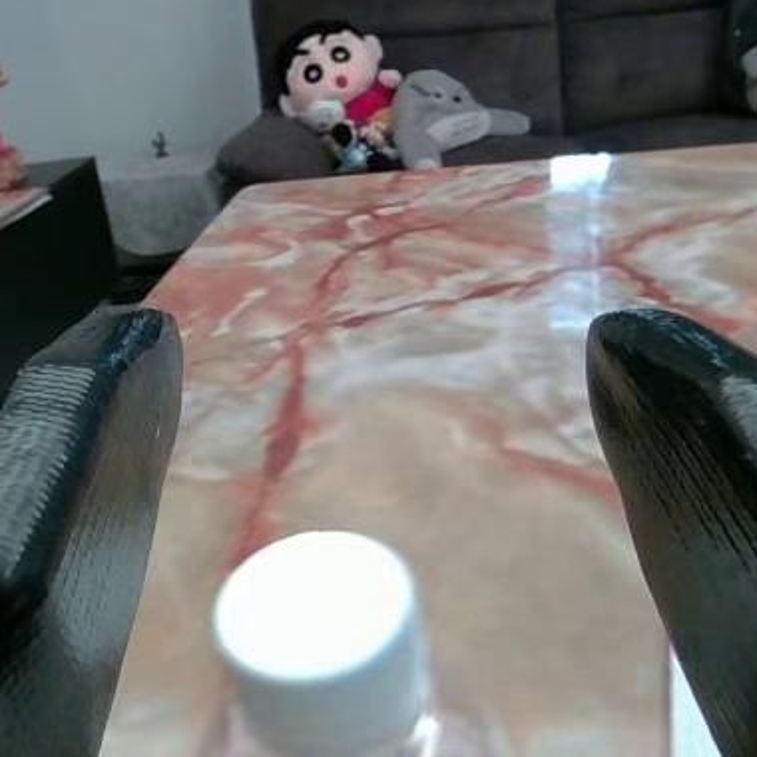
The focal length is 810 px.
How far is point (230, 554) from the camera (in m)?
0.327
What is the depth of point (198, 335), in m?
0.533
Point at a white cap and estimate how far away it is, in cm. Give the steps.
Position in the image: (319, 630)
Edge pixels: (226, 664), (422, 630)
Size in pixels = sqrt((422 - 226)^2 + (664 - 630)^2) = 199 px
Physical size: about 2.9 cm
Distance from the camera = focal length * physical size / size in pixels = 810 * 2.9 / 199 = 11.8 cm
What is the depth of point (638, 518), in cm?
9.1
